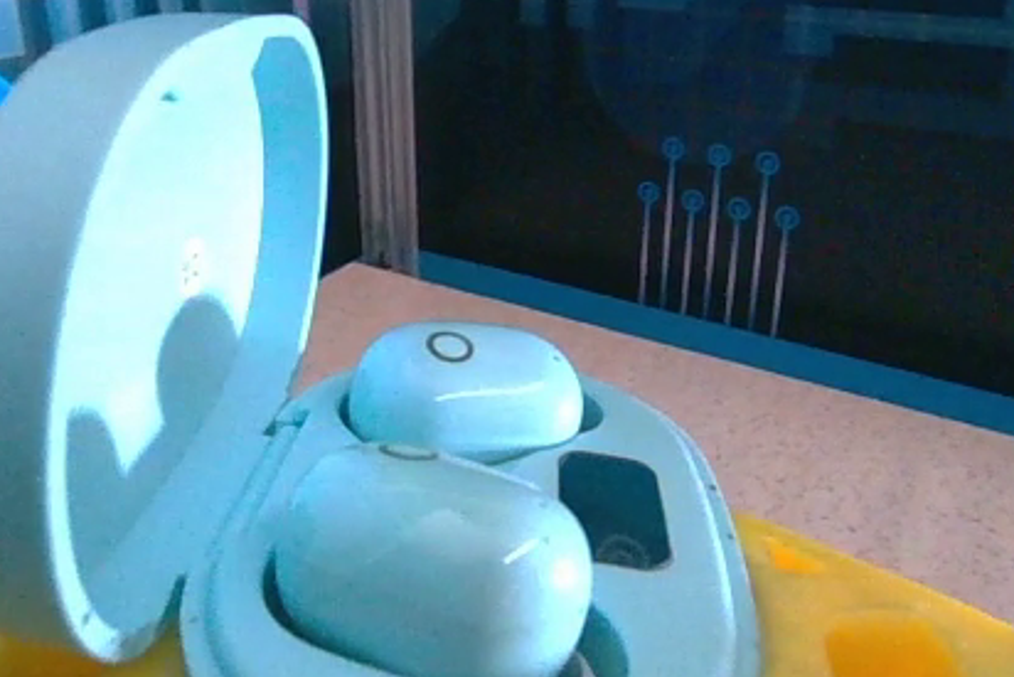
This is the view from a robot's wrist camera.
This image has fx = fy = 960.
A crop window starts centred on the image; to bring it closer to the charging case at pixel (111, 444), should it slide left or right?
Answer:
left
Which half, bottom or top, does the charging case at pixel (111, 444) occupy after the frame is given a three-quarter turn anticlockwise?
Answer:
top
